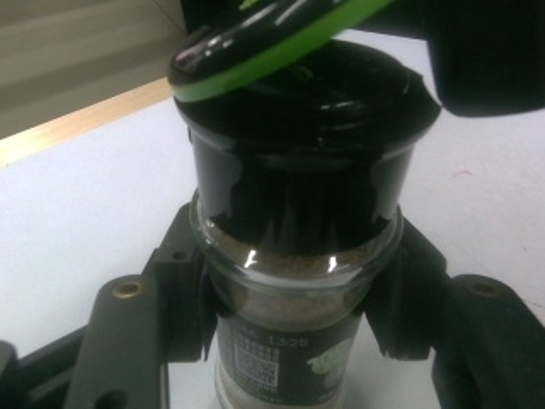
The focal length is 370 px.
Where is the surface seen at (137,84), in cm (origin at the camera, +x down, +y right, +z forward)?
(-47.6, -53.8, 143.0)

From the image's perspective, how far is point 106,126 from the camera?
284mm

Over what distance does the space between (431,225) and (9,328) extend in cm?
19.4

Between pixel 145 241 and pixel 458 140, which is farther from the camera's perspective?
pixel 458 140

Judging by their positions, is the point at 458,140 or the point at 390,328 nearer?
the point at 390,328

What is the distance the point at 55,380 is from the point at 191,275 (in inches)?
1.10

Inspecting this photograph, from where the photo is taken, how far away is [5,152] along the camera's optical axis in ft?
1.004

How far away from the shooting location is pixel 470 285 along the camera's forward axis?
0.069 m

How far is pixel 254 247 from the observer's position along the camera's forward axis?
0.064m

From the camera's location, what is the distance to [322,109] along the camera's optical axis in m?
0.051

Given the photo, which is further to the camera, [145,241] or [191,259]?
[145,241]

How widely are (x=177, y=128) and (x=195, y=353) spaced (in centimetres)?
22.8

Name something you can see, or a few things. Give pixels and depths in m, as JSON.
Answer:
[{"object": "lid", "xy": [271, 43], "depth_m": 0.047}, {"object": "jar", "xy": [297, 256], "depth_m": 0.063}]

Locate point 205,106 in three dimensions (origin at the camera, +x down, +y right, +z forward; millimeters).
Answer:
(-14, -10, 54)

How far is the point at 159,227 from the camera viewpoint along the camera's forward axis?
0.624 feet

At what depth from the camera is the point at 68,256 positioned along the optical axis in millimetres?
176

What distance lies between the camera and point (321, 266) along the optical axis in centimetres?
6.3

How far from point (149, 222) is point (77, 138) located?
12.7cm
